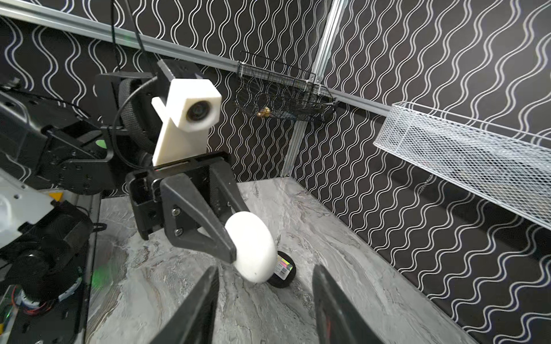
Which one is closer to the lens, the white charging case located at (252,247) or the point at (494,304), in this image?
white charging case located at (252,247)
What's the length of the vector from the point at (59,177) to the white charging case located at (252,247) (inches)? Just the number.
9.4
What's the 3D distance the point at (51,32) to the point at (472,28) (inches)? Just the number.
37.5
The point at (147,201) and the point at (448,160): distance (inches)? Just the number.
21.6
